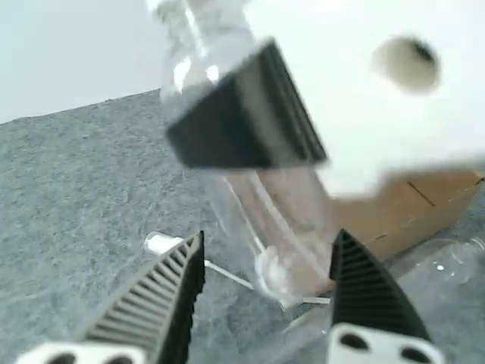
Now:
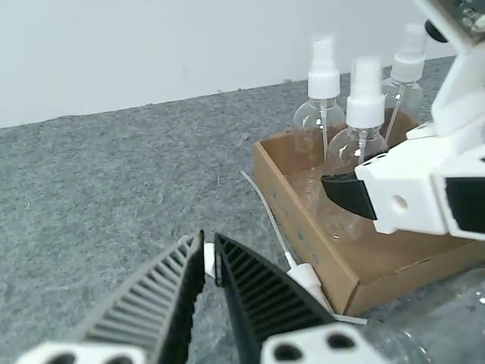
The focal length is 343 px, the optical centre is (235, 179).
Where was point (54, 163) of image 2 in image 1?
[12, 169]
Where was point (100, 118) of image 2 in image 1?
[57, 118]
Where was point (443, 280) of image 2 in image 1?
[403, 252]
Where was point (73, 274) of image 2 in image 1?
[39, 282]
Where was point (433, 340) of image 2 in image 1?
hidden
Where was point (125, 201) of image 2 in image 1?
[89, 203]
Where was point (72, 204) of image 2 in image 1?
[34, 211]
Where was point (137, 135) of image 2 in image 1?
[98, 133]
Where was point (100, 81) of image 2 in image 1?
[54, 79]
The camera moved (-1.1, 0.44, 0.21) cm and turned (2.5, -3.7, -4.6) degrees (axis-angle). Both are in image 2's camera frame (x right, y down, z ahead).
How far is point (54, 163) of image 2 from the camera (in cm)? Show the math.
Match in image 1: (12, 169)
Lens distortion: small
With the camera's turn undone = (12, 169) rotated by (-2.5, 3.7, 4.6) degrees = (43, 168)
Parallax in x = 43 - 54 = -11 px
Pixels from centre = 43 - 235 = -192 px
Depth = (focal length × move right - pixels from centre × move ahead) / parallax = (343 × (-1.1) - (-192) × 0.21) / (-11) = (-377.3 - (-40.32)) / (-11) = -336.98 / (-11) = 30.6 cm
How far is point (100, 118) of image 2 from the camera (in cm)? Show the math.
Match in image 1: (57, 118)
Lens distortion: small
With the camera's turn undone = (57, 118) rotated by (-2.5, 3.7, 4.6) degrees = (90, 122)
Parallax in x = 90 - 100 = -10 px
Pixels from centre = 90 - 235 = -145 px
Depth = (focal length × move right - pixels from centre × move ahead) / parallax = (343 × (-1.1) - (-145) × 0.21) / (-10) = (-377.3 - (-30.45)) / (-10) = -346.85 / (-10) = 34.7 cm
